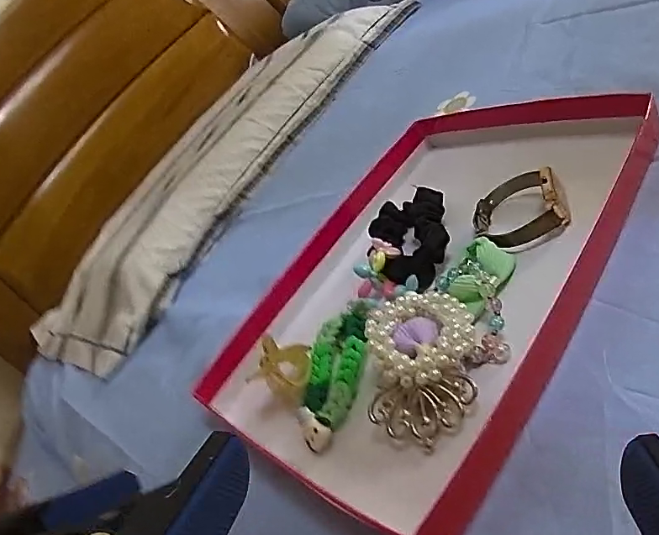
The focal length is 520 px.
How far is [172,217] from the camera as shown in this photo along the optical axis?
24.42 inches

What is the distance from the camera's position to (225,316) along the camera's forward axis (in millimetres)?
452

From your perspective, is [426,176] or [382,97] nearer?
[426,176]

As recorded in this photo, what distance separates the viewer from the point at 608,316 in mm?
205

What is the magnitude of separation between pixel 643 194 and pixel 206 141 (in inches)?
26.73

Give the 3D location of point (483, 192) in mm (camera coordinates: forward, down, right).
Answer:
(337, -51, 103)

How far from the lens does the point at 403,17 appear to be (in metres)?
0.80

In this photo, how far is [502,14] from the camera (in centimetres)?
55.5

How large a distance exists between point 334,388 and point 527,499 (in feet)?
0.41

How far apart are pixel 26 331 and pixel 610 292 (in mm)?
939

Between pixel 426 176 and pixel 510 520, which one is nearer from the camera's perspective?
pixel 510 520

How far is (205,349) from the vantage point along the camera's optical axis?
429mm

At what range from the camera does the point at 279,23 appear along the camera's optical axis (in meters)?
1.15

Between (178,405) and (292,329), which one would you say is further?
(178,405)

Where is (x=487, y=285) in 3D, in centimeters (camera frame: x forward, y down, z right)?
(25.0, 0.9, 7.9)

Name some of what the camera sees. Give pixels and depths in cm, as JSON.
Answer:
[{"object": "headboard", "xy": [82, 122], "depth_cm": 90.2}]

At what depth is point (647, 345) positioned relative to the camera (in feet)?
0.60

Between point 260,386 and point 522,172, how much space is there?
0.743 feet
